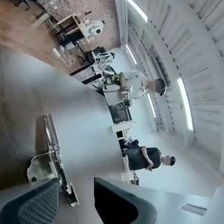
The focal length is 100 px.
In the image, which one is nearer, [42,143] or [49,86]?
[42,143]

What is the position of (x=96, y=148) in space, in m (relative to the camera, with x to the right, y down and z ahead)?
(-0.055, 0.137, 0.376)

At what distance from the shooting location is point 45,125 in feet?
0.48

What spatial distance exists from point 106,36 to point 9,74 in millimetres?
6027

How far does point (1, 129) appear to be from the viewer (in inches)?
2.78

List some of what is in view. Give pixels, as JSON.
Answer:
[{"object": "clip", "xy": [50, 155]}]

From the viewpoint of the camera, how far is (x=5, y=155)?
0.213ft

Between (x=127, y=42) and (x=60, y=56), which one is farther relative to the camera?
(x=127, y=42)

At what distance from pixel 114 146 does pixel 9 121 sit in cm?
78.0

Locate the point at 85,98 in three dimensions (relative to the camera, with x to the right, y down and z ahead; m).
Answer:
(-0.110, -0.060, 0.431)

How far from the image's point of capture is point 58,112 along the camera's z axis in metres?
0.20

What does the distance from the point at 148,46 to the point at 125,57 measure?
4.588ft

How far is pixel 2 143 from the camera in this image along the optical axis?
2.63 inches

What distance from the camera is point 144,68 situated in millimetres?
5076

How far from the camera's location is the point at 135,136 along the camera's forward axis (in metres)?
5.12

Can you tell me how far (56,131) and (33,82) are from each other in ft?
0.34

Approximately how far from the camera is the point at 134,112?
5339 millimetres

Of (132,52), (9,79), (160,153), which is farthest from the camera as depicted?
(132,52)
